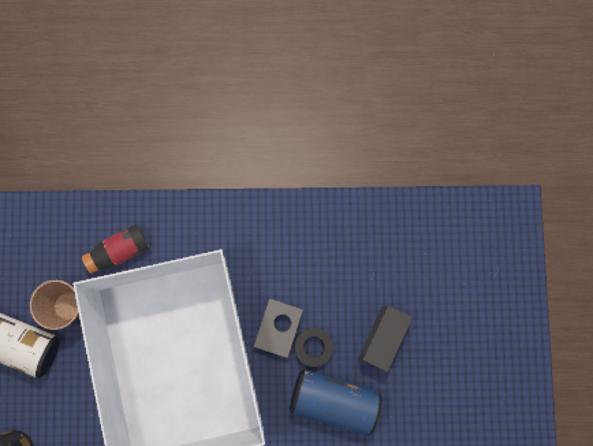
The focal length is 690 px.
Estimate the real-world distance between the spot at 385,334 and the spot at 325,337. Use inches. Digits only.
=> 3.5
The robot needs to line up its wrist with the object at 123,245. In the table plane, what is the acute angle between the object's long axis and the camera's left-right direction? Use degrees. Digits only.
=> 28
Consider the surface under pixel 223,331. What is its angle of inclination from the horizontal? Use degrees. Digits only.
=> 0
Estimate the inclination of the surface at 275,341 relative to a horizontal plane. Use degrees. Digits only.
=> 0
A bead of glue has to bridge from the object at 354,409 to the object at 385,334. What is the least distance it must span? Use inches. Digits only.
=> 1.2
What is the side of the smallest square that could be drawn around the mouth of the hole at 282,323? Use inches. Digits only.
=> 1.1
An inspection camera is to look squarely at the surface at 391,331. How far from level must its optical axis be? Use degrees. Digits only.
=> 90
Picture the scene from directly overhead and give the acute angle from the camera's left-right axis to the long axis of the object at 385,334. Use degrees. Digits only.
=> 64
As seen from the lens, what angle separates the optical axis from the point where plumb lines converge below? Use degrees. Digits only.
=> 9
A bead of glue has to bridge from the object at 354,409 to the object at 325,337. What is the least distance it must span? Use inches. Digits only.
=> 0.3
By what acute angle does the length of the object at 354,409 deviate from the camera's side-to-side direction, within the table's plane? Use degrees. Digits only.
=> 16
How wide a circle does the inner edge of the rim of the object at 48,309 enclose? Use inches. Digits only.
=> 2.6
